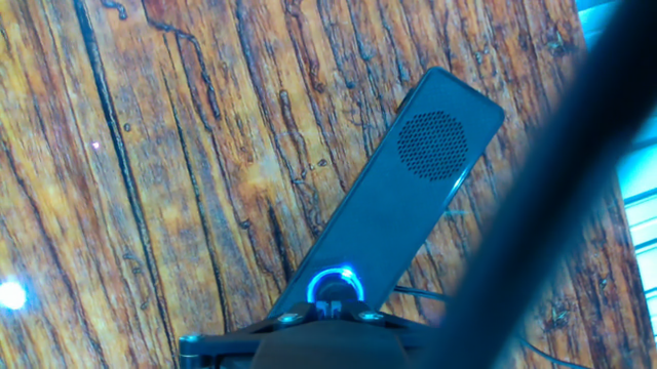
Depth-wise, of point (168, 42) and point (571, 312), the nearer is point (168, 42).
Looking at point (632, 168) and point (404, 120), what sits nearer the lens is point (404, 120).
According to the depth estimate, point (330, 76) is 340 millimeters from the camera.
